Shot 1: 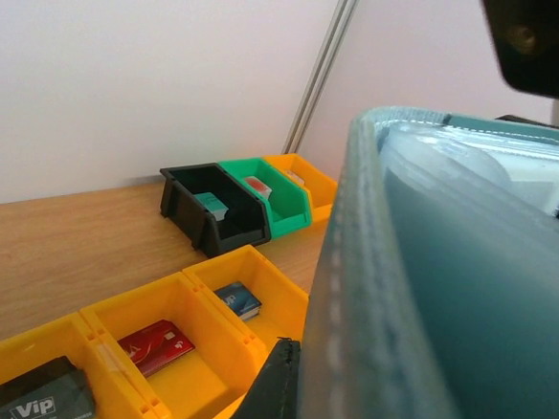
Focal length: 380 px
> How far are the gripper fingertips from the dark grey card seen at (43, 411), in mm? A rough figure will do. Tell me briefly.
My estimate: 341 millimeters.
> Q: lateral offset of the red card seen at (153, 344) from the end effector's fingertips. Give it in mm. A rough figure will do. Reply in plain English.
Roughly 178 millimeters to the left for the red card seen at (153, 344).
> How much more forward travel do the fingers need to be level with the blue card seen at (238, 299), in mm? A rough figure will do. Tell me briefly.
356 millimeters ahead.
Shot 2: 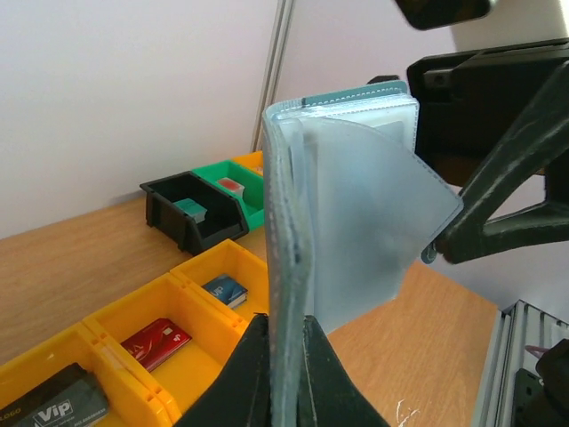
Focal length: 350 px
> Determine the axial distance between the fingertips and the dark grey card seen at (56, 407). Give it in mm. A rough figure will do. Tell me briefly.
145 millimeters more.
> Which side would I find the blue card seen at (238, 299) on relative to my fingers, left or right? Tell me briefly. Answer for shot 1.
Going by the photo, left.
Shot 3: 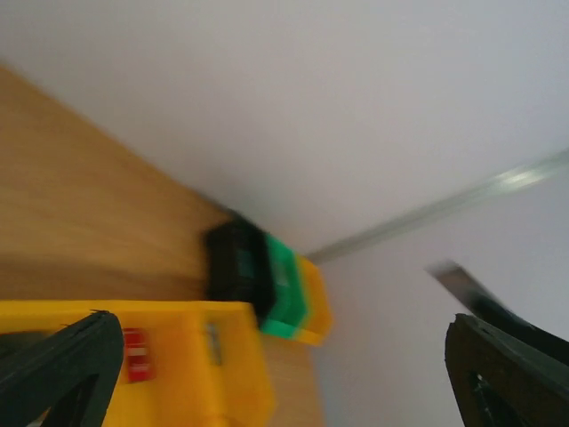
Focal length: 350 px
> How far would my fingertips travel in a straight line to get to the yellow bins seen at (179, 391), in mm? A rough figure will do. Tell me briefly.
339 millimeters.
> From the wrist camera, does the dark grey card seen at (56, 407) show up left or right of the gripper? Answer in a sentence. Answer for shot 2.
The answer is left.
